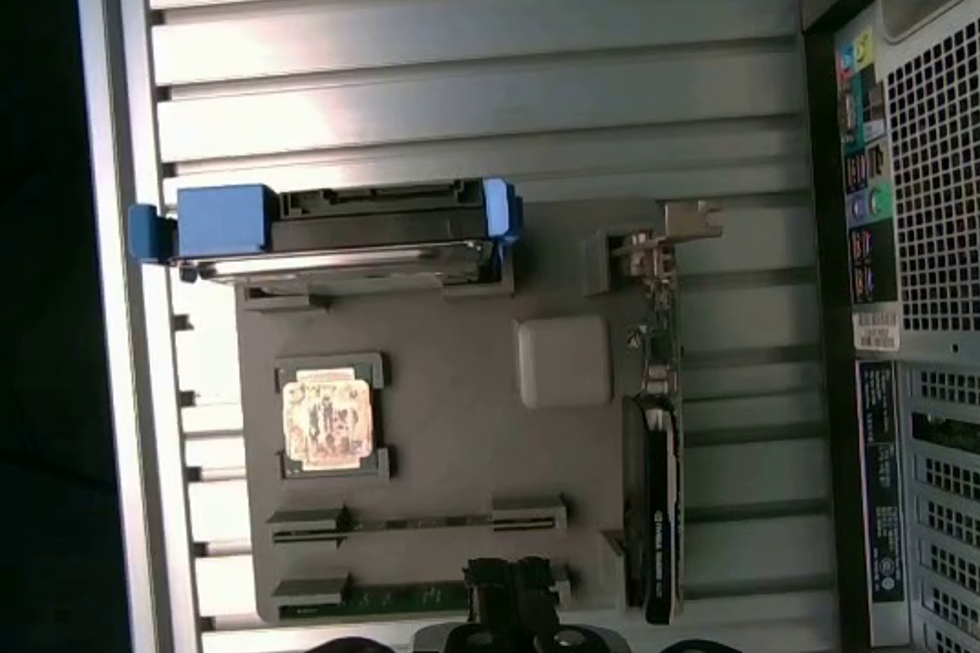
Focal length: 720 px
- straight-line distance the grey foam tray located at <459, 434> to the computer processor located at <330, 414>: 0.065m
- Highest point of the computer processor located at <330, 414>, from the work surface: 0.022m
